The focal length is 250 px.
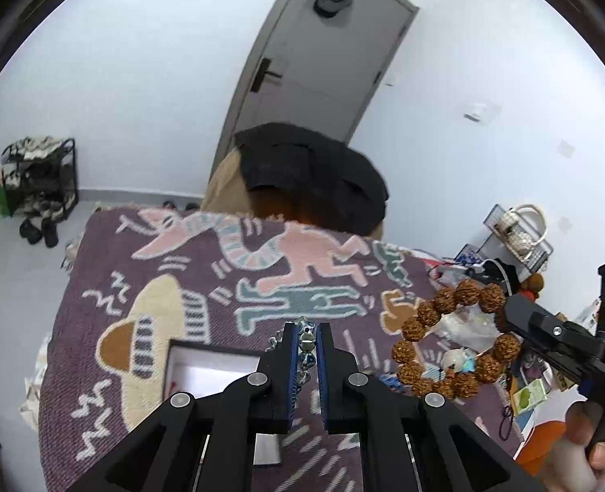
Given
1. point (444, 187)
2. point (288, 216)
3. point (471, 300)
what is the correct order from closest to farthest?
point (471, 300)
point (288, 216)
point (444, 187)

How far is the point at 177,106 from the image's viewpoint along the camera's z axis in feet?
3.963

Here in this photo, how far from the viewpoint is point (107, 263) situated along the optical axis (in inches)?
11.13

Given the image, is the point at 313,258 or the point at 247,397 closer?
the point at 247,397

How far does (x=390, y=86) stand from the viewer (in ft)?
4.512

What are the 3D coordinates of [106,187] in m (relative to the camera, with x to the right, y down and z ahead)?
(-1.369, -0.443, 1.325)

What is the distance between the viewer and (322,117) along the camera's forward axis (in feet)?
5.168

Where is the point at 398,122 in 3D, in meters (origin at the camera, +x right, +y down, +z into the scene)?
(0.579, -0.768, 1.323)

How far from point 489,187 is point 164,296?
115.9 centimetres

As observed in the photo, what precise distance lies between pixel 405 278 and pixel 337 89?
1445 mm

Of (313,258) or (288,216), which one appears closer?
(313,258)

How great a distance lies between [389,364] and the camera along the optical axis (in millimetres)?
348

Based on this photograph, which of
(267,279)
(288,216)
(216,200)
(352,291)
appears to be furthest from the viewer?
(288,216)

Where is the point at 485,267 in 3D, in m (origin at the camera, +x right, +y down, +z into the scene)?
(0.594, 0.056, 0.654)

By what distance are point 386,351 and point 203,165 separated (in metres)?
1.595

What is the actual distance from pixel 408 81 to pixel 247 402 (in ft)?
5.723

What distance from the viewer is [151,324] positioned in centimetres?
25.6

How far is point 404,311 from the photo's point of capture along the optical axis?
467 millimetres

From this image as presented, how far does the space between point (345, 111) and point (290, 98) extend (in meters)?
0.416

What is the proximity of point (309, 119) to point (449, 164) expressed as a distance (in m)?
0.973

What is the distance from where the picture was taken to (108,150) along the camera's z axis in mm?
1175

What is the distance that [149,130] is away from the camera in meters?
1.228

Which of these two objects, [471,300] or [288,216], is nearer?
[471,300]
